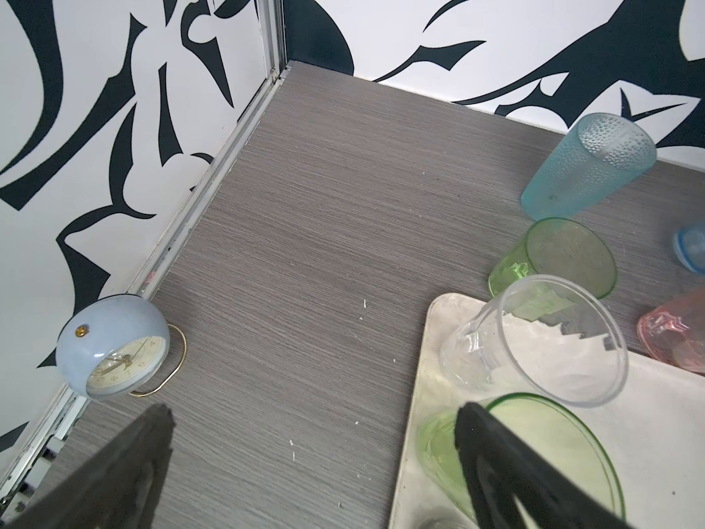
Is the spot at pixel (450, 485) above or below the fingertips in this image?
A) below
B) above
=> A
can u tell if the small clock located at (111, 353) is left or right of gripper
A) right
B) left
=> B
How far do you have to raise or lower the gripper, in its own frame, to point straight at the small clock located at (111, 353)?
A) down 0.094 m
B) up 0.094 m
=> A
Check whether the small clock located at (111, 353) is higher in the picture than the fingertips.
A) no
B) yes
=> B
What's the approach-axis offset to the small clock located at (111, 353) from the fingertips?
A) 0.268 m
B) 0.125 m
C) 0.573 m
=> B
